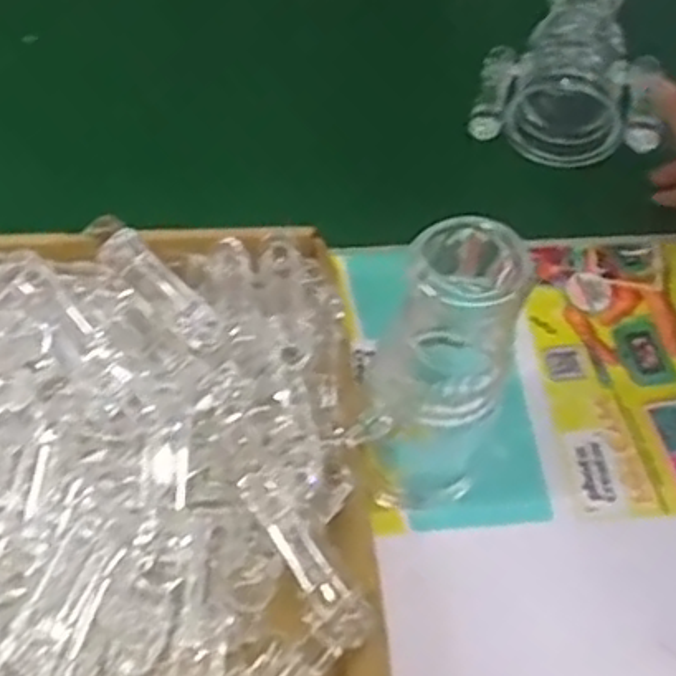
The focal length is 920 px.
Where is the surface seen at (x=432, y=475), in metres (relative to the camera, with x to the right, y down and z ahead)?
(0.052, 0.074, 0.524)

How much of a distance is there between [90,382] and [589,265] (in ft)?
1.07

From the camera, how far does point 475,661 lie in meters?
0.48

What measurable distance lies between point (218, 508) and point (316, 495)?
47 millimetres

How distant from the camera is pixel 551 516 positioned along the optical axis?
1.700 ft

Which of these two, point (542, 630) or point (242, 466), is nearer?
point (242, 466)

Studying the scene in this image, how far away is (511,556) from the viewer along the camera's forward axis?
50.6 centimetres

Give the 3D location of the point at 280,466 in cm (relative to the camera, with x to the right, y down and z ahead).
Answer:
(-2.7, 6.0, 45.1)

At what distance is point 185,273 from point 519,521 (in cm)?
22.6

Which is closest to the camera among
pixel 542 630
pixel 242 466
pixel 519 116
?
pixel 242 466

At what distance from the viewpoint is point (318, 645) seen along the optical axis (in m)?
0.45

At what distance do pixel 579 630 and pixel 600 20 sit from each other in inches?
16.69

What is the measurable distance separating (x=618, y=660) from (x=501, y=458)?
114 millimetres

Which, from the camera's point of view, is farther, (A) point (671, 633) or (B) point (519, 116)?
(B) point (519, 116)

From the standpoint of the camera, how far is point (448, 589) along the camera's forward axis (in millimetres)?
495

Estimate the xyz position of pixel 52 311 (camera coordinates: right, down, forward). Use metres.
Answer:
(-0.142, -0.014, 0.462)

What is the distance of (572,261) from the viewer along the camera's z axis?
1.973 feet

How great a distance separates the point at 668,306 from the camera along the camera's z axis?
58.8 cm

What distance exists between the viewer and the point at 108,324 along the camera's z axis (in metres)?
0.47

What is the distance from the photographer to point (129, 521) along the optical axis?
44.0 centimetres

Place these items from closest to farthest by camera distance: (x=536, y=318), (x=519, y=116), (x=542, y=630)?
(x=542, y=630) < (x=536, y=318) < (x=519, y=116)

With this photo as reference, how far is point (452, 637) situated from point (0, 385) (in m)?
0.25

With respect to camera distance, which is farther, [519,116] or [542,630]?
[519,116]
